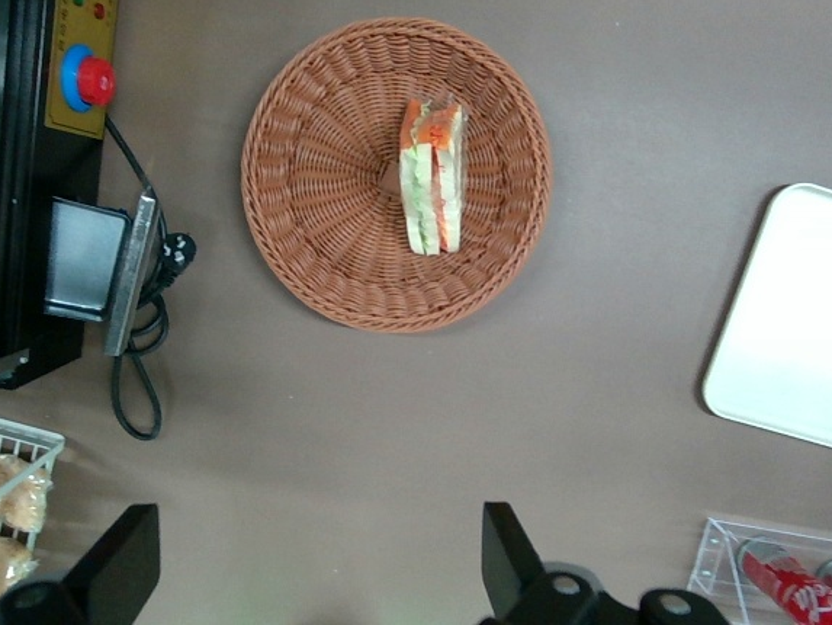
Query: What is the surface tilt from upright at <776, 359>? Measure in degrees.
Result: 89
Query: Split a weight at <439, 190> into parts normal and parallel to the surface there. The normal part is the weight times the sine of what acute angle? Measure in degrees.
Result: 42
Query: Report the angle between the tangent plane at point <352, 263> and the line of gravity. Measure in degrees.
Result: 84
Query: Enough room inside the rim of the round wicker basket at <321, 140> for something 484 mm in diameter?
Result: No
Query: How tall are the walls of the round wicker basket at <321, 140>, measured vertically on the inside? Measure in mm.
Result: 42
